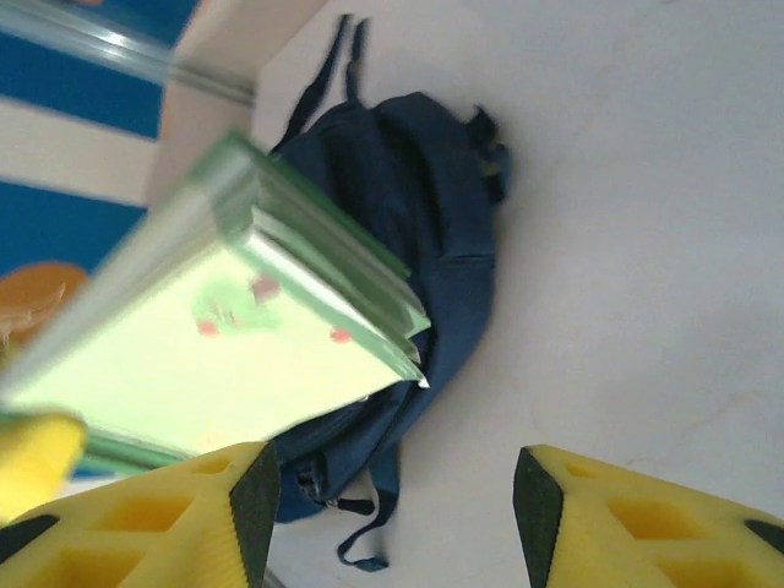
### If the camera wanted to lean toward the thin green book at (x=249, y=315), which way would it lean, left or right?
left

### To move the thin green book at (x=249, y=315) farther from the frame's centre, would a right or left pan of the camera help?
right

